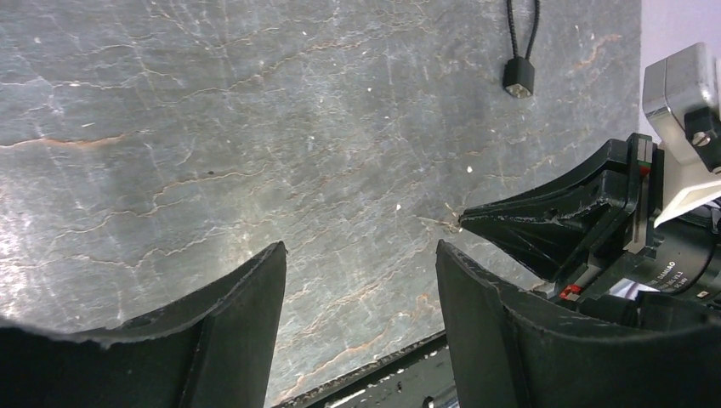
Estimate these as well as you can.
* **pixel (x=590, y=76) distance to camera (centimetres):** 50.7
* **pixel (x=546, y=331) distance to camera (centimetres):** 6.3
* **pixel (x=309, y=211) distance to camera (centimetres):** 25.9
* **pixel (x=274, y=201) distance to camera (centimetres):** 24.2
